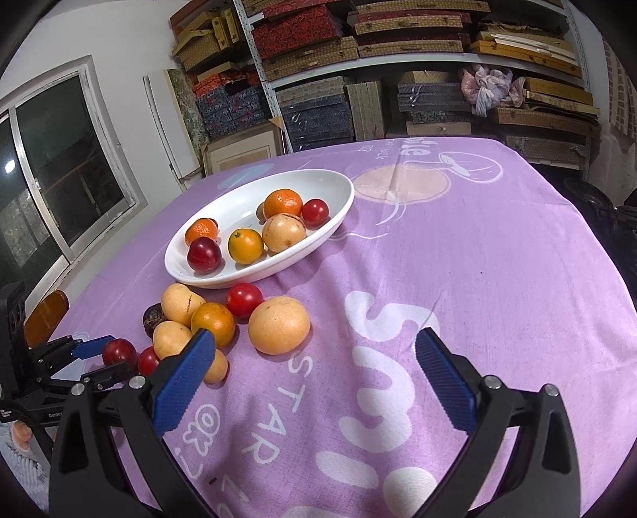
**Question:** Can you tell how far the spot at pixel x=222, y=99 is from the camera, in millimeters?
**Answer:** Roughly 1307mm from the viewpoint.

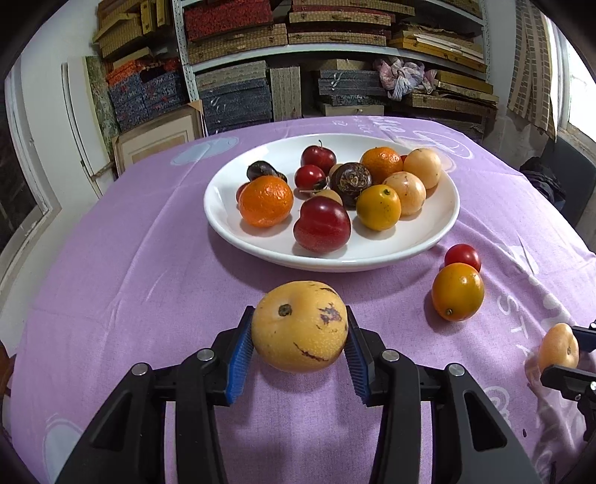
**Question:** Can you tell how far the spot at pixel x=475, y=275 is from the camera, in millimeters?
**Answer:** Roughly 114mm from the viewpoint.

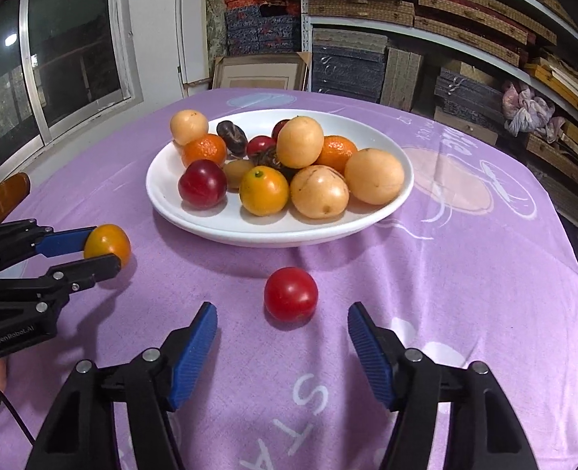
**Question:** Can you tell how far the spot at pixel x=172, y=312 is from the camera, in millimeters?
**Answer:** Roughly 144mm from the viewpoint.

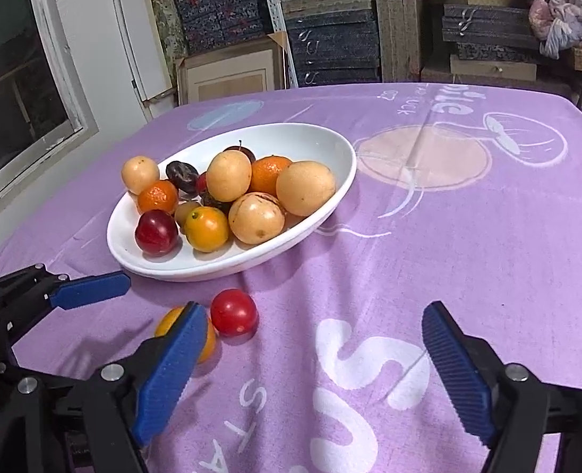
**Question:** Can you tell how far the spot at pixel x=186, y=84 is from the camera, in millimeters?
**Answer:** Roughly 1505mm from the viewpoint.

